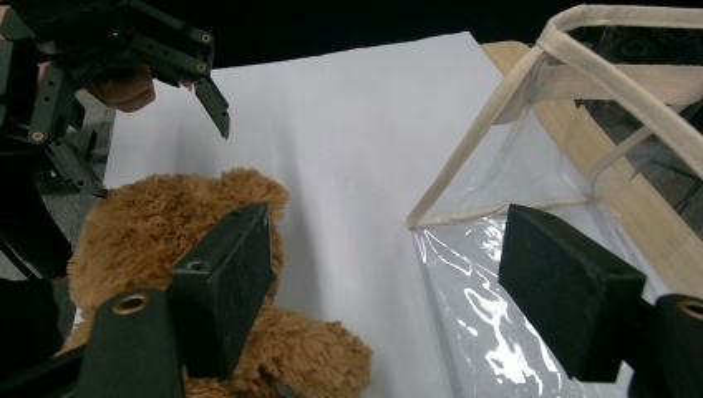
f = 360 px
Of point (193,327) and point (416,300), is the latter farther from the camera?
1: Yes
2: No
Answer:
1
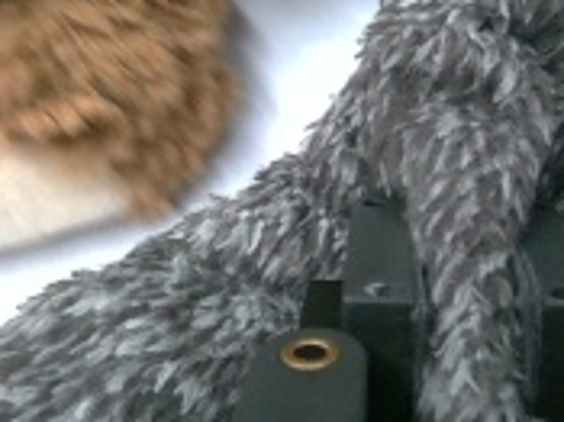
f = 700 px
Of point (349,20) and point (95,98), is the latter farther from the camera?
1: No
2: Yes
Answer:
1
